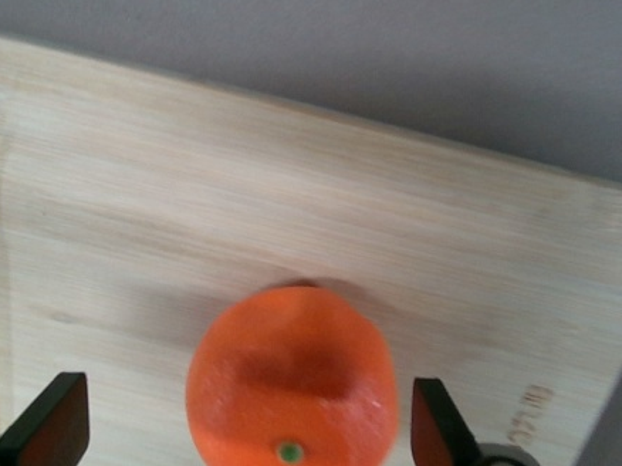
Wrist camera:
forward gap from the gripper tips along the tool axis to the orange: 0.6 centimetres.
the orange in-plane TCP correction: 1.3 centimetres right; 0.0 centimetres up.
